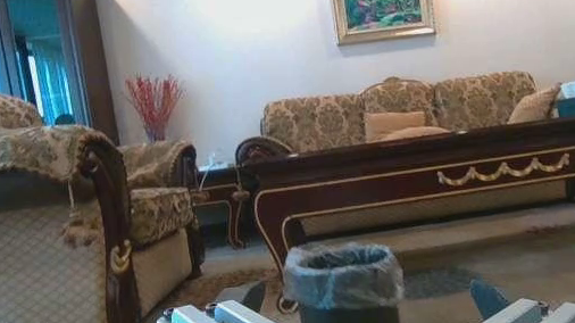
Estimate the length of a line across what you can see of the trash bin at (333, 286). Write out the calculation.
Physical size: about 24.9 cm
Endpoints: (285, 286), (402, 286)
Apparent size = 402 - 285 = 117 px
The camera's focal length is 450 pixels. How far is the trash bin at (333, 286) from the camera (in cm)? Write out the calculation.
Distance = focal length * physical size / apparent size = 450 * 24.9 / 117 = 95.8 cm
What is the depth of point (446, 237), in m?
2.324
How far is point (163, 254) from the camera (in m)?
1.737
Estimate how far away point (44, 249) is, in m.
1.256
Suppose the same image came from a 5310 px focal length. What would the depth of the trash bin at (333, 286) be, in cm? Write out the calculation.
Distance = focal length * physical size / apparent size = 5310 * 24.9 / 117 = 1130.1 cm
